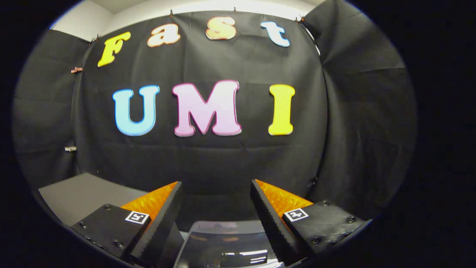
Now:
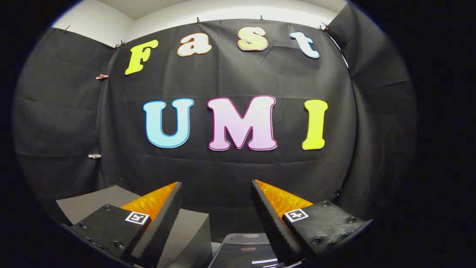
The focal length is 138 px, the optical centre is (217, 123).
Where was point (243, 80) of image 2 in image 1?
[209, 67]
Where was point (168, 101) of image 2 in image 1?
[135, 89]
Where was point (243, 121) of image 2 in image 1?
[207, 107]
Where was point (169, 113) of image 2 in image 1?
[136, 101]
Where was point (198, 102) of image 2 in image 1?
[164, 89]
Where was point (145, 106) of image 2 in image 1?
[114, 96]
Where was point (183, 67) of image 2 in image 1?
[151, 57]
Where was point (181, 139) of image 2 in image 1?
[147, 126]
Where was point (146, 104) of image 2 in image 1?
[115, 93]
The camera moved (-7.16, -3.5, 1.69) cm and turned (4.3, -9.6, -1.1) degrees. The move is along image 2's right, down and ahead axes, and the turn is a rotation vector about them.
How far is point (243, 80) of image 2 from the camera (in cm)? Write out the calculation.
Same point in image 1: (209, 67)
Lens distortion: too large to triangulate
Estimated depth ≈ 73.0 cm
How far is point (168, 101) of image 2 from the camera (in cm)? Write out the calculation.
Same point in image 1: (135, 89)
Lens distortion: too large to triangulate
Estimated depth ≈ 79.4 cm
